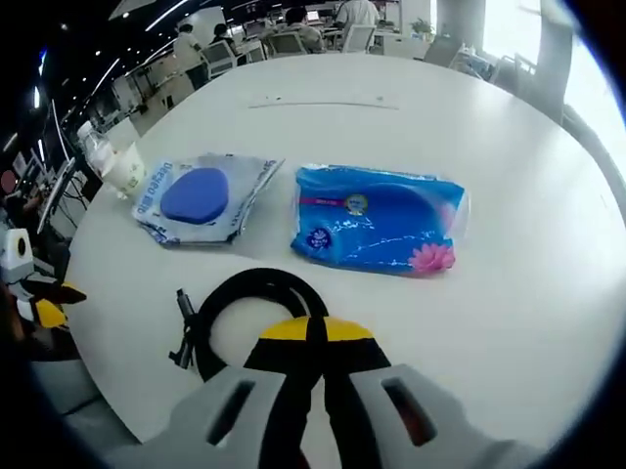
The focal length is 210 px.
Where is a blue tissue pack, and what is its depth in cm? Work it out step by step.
Position in the image: (375, 220)
Edge pixels: (370, 270), (382, 171)
Apparent span = sqrt((382 - 370)^2 + (270 - 171)^2) = 100 px
Actual span: about 7.5 cm
Distance = focal length * actual span / apparent span = 210 * 7.5 / 100 = 15.8 cm
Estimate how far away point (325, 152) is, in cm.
23.3
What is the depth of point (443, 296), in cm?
13.1
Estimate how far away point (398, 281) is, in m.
0.144
